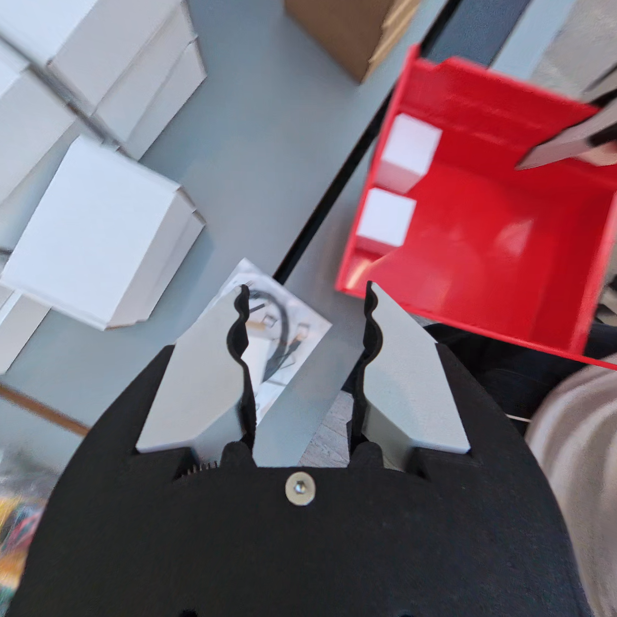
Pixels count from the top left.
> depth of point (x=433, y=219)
320 millimetres
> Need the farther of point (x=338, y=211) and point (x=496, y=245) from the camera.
Point (x=338, y=211)
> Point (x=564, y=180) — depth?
295 millimetres
